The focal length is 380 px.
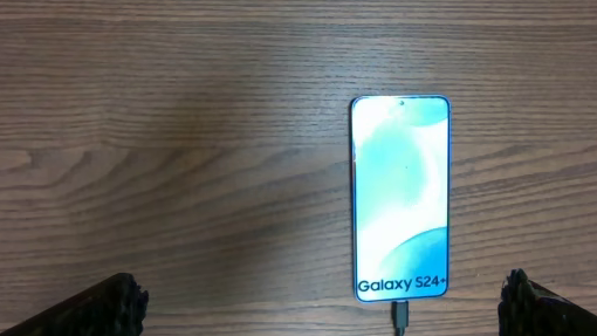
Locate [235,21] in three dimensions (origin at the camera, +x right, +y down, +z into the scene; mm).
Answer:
(-45, -105, 275)

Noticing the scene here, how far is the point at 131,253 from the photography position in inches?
11.39

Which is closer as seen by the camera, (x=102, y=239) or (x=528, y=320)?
(x=528, y=320)

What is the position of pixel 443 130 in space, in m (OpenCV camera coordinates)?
(0.110, -0.028, 0.281)

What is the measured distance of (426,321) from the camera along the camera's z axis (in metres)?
0.307

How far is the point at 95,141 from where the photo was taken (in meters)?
0.280

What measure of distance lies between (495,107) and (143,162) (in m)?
0.272

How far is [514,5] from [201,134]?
0.260 meters

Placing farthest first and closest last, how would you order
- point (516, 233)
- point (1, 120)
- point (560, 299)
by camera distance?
point (516, 233) > point (1, 120) > point (560, 299)

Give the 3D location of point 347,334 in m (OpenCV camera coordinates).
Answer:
(0.039, 0.133, 0.304)

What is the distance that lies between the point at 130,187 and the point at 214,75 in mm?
102

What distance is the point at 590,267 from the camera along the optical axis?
309 mm

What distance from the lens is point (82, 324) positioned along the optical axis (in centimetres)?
7.8

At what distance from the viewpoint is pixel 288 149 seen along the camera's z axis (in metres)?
0.286

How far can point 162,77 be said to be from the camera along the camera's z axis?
277mm

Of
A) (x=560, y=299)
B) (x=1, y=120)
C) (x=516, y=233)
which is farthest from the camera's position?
(x=516, y=233)

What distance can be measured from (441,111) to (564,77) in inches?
4.45

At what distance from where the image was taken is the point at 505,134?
29.3 cm

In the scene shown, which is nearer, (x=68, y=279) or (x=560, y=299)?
(x=560, y=299)

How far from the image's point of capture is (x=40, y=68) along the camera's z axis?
0.273 m

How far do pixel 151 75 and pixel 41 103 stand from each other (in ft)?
0.253

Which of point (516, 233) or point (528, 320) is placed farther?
point (516, 233)

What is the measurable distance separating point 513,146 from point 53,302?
37.0cm
